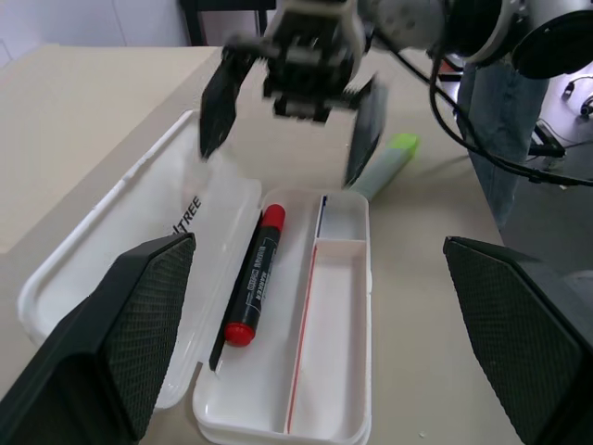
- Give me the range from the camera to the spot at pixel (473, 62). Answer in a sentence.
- That's 11.8 inches.
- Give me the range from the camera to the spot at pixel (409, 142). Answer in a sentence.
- That's 14.9 inches.
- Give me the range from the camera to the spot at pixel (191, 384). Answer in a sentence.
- That's 8.0 inches.
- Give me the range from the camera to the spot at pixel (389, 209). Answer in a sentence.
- That's 12.1 inches.
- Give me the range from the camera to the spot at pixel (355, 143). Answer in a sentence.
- That's 8.3 inches.
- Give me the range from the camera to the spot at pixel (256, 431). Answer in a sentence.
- That's 6.8 inches.
